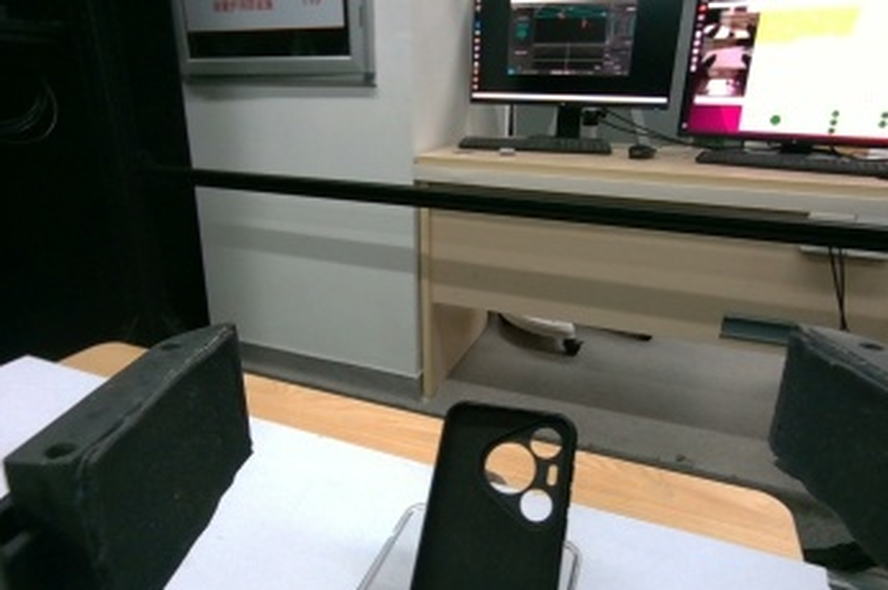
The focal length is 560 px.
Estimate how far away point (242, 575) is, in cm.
36.2
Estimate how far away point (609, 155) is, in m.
1.541
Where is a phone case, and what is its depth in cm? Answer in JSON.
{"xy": [488, 527], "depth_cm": 30.7}
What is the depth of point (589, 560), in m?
0.378
